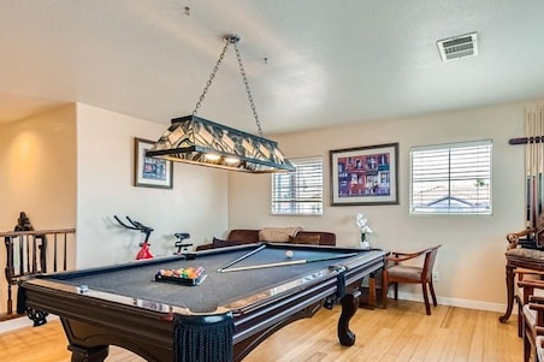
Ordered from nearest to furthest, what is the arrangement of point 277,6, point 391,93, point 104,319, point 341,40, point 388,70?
point 104,319
point 277,6
point 341,40
point 388,70
point 391,93

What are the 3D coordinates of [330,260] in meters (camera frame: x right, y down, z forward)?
(0.51, 0.70, 3.10)

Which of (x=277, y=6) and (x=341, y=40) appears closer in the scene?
(x=277, y=6)

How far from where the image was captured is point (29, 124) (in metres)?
5.01

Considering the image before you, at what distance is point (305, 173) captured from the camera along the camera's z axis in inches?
237

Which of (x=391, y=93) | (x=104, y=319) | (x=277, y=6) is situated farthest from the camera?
(x=391, y=93)

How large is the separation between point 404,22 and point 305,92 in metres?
1.55

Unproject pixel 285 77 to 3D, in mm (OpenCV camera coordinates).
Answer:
(129, -994, 3568)

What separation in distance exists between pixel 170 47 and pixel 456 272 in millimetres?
4273

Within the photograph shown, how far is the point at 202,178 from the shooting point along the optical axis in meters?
6.19

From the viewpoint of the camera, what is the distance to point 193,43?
284 cm

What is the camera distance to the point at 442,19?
8.31 feet

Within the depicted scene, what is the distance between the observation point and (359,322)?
3945 mm

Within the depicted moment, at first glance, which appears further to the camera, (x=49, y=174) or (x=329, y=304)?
(x=49, y=174)

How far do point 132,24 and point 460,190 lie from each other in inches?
165

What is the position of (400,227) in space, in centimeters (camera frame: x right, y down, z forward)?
(180, 67, 507)

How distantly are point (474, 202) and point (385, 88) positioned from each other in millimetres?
1987

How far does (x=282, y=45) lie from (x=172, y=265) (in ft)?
6.38

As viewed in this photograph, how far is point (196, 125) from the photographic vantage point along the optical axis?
2.58 meters

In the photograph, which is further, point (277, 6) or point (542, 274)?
point (542, 274)

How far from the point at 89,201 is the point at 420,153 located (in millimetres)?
4406

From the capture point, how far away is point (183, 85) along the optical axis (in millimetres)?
3814

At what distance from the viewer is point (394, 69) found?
3.38m
